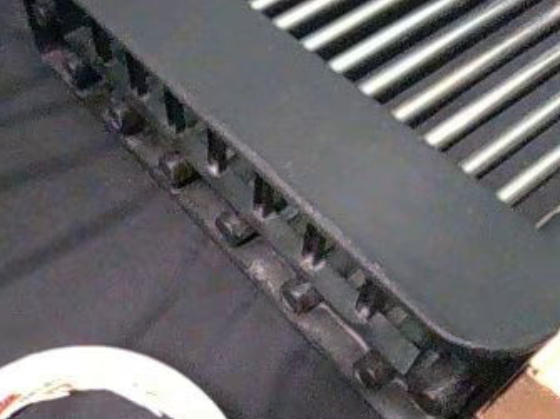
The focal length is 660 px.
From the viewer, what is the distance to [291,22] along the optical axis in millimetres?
276

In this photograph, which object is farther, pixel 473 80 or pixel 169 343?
pixel 473 80

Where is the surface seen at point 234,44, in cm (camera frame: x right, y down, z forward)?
(-1.1, -3.7, 15.3)

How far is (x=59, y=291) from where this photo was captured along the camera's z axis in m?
0.211

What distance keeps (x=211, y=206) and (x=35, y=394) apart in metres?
0.085

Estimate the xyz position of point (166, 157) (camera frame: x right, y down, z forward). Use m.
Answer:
(-0.040, -0.018, 0.229)

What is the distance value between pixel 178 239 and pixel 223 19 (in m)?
0.090

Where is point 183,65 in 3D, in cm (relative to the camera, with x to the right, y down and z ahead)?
(-2.2, -3.2, 14.9)

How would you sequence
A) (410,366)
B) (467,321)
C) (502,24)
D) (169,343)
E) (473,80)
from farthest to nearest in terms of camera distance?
(502,24) > (473,80) > (169,343) > (410,366) > (467,321)

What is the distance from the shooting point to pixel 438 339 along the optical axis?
0.113 metres

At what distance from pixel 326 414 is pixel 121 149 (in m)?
0.127

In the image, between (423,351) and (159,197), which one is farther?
(159,197)

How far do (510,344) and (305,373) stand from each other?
0.098m

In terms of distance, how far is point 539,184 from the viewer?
0.237m

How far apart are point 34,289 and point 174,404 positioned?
6.5 centimetres

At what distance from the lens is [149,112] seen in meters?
0.235

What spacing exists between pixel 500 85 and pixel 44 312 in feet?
0.598

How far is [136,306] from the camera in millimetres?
209

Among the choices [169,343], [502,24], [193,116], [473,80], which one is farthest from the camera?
[502,24]

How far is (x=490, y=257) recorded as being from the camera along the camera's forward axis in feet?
0.395

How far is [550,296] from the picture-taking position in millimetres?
116

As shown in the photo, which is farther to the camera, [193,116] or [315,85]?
[193,116]

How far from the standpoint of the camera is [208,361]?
0.653 feet
